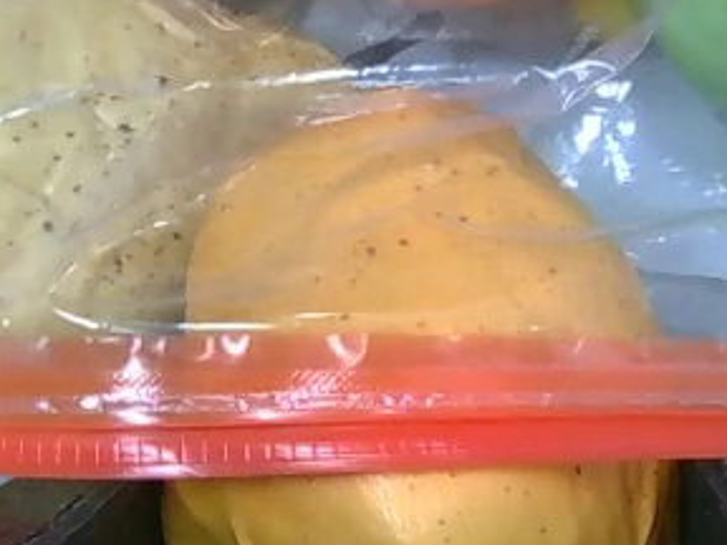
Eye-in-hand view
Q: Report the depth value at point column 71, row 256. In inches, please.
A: around 4.8 inches
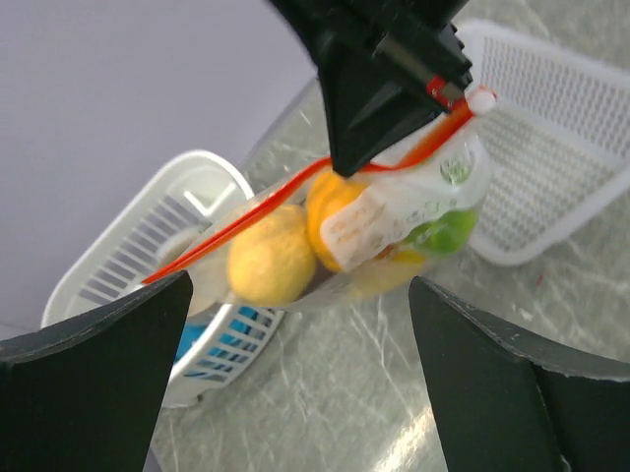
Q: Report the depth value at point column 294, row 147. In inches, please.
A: around 30.8 inches
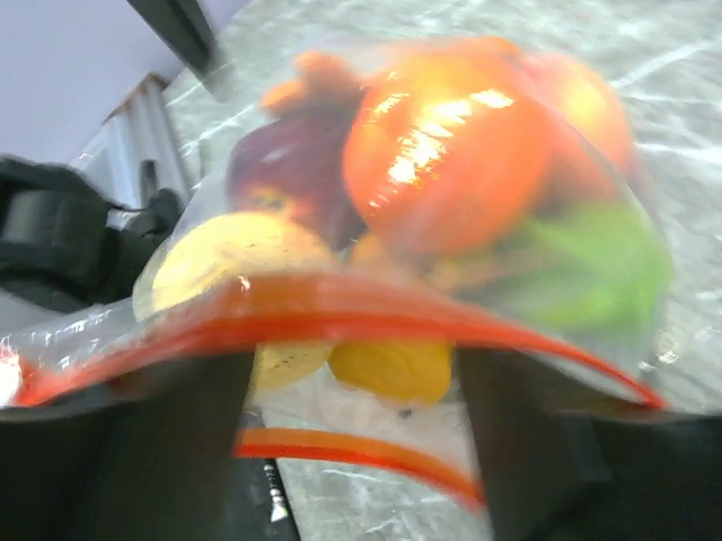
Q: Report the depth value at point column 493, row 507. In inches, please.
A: around 3.3 inches
